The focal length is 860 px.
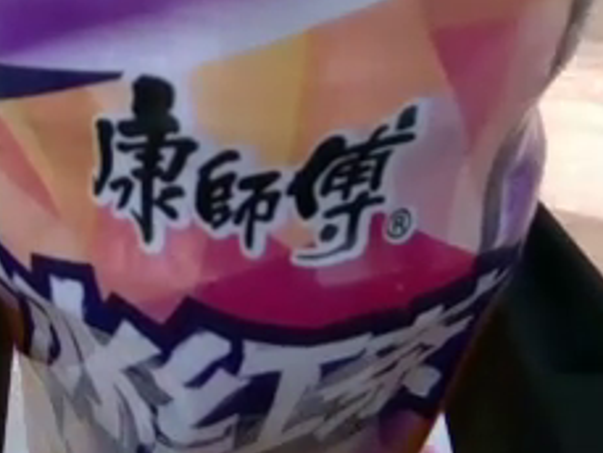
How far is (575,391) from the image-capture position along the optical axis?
0.285ft

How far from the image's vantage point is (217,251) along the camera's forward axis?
69mm

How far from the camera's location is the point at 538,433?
8.5 centimetres

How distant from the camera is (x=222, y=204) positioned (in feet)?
0.219

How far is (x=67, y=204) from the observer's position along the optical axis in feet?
0.229

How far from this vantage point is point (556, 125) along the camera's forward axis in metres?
0.515

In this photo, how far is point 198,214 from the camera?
6.8 centimetres
